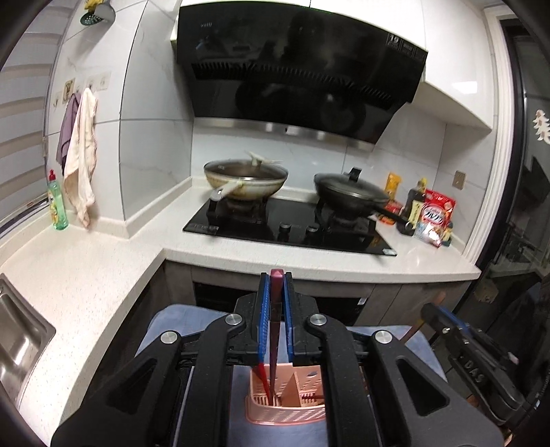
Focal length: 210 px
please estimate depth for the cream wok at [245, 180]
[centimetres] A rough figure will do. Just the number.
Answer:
66
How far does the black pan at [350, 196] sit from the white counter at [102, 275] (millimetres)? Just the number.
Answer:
777
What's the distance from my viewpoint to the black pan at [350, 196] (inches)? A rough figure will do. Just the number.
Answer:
27
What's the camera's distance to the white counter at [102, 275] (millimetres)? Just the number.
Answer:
380
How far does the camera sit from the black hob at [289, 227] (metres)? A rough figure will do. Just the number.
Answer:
0.69
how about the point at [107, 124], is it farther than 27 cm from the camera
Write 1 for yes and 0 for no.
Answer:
1
